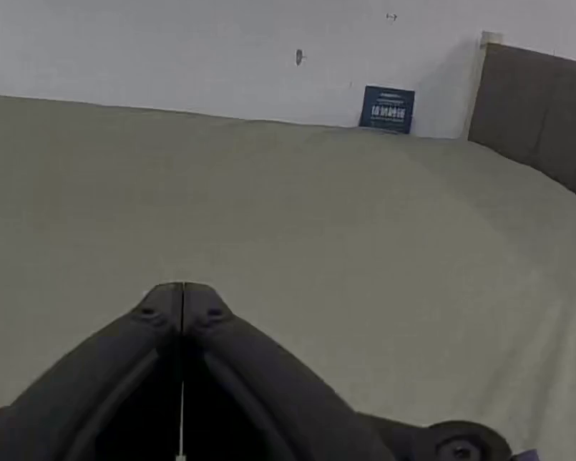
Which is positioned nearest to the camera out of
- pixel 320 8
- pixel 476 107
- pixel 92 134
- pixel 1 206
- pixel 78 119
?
pixel 1 206

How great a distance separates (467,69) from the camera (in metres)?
1.199

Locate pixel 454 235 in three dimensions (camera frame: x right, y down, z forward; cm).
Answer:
(26.7, 2.0, 63.6)

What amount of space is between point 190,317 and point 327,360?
1.036 feet

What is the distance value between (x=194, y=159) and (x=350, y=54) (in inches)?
24.79

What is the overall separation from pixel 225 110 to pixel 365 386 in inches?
35.87

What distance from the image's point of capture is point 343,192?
726 mm

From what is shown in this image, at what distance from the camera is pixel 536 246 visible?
0.622 m

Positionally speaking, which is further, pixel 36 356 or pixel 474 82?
pixel 474 82

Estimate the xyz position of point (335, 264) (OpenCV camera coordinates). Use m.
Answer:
(0.061, 0.044, 0.528)

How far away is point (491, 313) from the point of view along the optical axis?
477mm

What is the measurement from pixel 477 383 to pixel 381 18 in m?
1.015

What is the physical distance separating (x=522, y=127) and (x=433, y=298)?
0.724 metres

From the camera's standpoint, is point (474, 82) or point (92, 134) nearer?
point (92, 134)

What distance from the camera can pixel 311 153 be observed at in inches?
34.65

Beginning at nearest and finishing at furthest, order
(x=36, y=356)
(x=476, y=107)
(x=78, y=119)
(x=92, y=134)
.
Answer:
(x=36, y=356)
(x=92, y=134)
(x=78, y=119)
(x=476, y=107)

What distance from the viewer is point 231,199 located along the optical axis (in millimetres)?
628

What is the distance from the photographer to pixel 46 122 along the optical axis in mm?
763

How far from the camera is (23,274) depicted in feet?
1.213

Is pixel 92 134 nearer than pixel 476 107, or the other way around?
pixel 92 134

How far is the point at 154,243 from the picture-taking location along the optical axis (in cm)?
48.5

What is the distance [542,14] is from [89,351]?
5.340 feet

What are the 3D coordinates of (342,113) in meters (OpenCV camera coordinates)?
(0.169, -0.338, 1.182)
